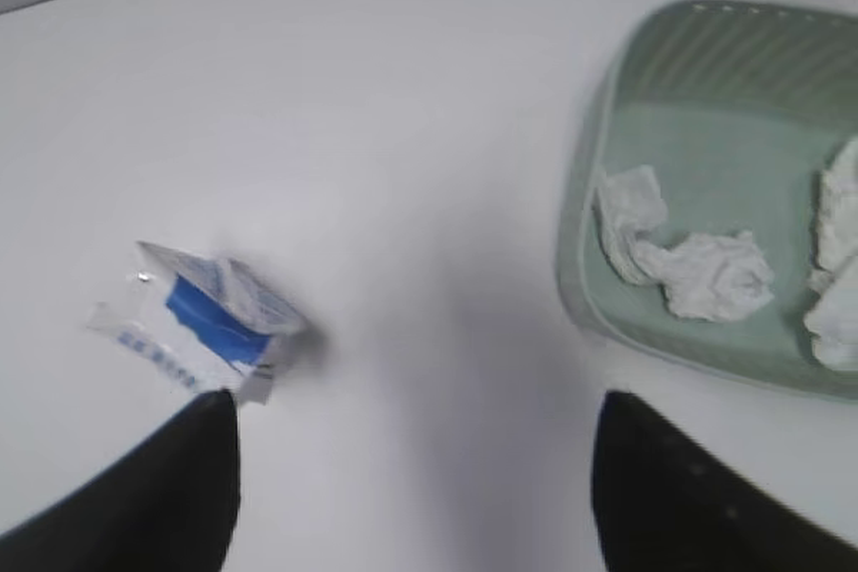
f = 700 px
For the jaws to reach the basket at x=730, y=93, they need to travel 15.9 centimeters right, 2.6 centimeters up and 25.9 centimeters forward.
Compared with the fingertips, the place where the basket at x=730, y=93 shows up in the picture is higher.
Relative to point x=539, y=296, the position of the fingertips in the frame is lower.
